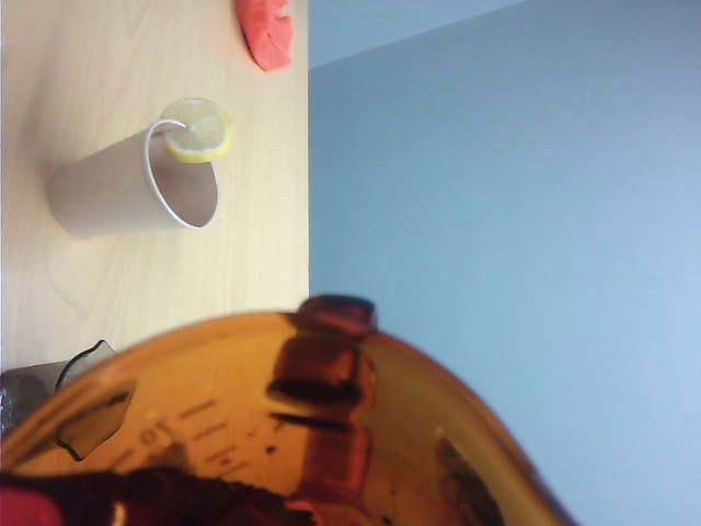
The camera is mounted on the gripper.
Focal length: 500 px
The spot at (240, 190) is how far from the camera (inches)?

It's 23.4 in away.

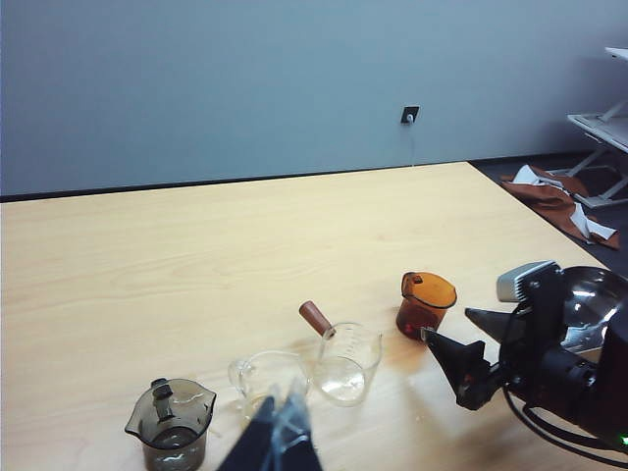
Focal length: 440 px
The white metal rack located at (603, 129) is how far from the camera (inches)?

It's 103.7 in away.

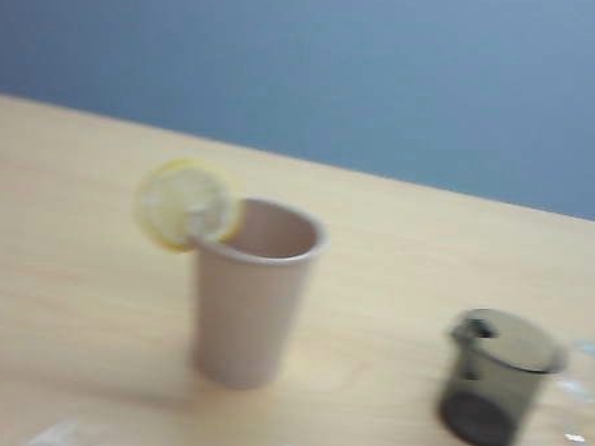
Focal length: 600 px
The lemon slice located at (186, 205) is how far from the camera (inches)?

It's 12.5 in away.

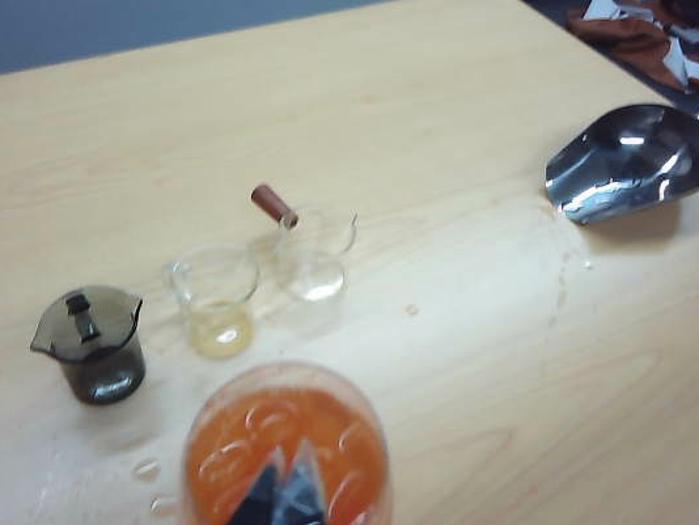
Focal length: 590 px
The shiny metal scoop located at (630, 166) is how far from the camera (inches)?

It's 23.8 in away.

